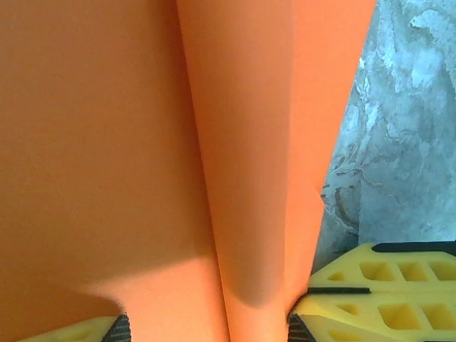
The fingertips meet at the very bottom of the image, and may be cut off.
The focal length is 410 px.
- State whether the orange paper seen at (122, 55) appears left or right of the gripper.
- Confirmed: left.
